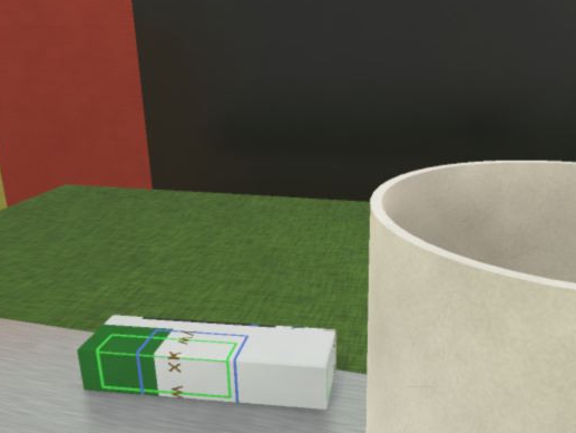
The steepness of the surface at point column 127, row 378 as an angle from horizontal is 90°.
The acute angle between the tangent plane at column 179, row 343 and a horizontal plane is 0°.
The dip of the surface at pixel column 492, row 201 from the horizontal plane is 90°.
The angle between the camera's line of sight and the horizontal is 17°.
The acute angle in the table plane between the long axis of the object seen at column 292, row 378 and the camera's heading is 78°.
